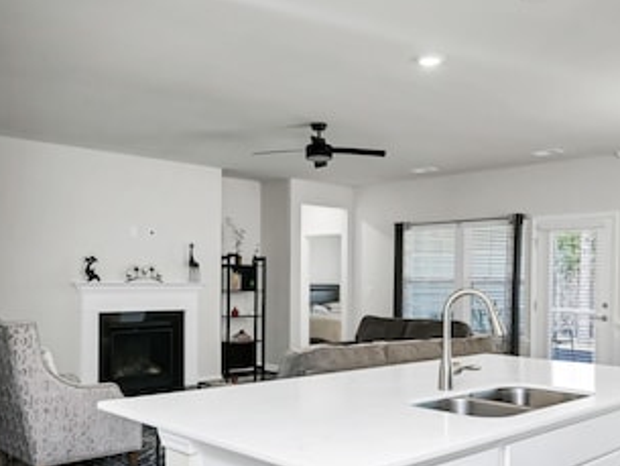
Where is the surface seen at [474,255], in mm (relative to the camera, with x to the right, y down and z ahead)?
(2036, 296, 8567)

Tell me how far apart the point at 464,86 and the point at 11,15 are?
2905mm

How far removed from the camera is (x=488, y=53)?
13.9 feet

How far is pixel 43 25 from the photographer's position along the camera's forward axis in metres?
3.79

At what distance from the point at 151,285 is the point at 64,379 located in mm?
3072

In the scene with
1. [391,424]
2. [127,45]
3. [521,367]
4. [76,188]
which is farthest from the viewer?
[76,188]

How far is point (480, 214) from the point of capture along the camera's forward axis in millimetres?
8563

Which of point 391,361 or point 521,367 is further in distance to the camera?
point 391,361

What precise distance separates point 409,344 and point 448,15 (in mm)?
2203

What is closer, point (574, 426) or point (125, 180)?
point (574, 426)

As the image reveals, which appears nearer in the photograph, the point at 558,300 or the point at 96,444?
the point at 96,444

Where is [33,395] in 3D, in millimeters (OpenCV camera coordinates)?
(-1659, 979, 4042)

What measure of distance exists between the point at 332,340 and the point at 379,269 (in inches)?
60.0

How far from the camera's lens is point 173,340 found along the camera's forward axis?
7.65 meters

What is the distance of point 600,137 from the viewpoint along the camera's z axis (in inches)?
260

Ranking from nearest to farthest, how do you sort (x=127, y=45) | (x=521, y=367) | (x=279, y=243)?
(x=521, y=367) → (x=127, y=45) → (x=279, y=243)

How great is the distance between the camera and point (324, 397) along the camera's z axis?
236cm

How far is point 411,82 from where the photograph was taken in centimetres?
485

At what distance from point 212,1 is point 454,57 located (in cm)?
160

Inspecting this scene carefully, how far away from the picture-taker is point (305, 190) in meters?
9.16

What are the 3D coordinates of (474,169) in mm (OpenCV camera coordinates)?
(2004, -744, 8538)

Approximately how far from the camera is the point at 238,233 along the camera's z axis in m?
8.97

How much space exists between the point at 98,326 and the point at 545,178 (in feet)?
17.1
